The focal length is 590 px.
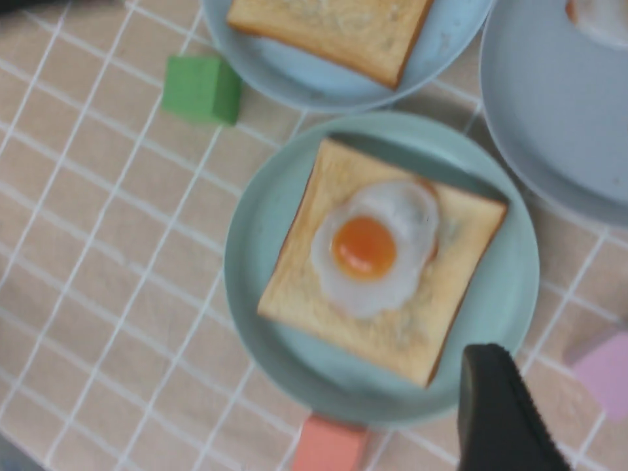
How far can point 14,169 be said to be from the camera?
0.438 meters

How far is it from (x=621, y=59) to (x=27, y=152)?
394 millimetres

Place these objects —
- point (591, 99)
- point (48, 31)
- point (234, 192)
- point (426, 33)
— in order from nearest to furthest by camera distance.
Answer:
point (591, 99)
point (426, 33)
point (234, 192)
point (48, 31)

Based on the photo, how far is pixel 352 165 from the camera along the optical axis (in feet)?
1.150

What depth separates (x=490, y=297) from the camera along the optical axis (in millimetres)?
343

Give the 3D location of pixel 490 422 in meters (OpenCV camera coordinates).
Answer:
(0.025, 0.027, 0.083)

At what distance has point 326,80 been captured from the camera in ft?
1.233

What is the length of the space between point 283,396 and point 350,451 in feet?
0.214

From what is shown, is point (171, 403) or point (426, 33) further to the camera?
point (171, 403)

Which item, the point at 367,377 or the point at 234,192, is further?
the point at 234,192

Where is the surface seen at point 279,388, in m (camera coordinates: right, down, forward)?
(-0.021, 0.092, 0.357)

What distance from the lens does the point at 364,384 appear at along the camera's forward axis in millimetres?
362

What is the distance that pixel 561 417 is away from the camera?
13.10 inches

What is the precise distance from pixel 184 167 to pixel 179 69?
6.6 cm

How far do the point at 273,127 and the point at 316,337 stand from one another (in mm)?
137

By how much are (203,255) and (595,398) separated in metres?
0.248

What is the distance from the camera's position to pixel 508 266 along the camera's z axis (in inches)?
13.35

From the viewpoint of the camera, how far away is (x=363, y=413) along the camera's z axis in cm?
34.9

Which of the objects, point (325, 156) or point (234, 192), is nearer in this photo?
point (325, 156)

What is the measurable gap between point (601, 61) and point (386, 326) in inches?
7.60

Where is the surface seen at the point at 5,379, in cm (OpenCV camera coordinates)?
(-22.0, 10.3, 43.3)

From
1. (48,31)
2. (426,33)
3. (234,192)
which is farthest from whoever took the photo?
(48,31)

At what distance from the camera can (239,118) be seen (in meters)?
0.393
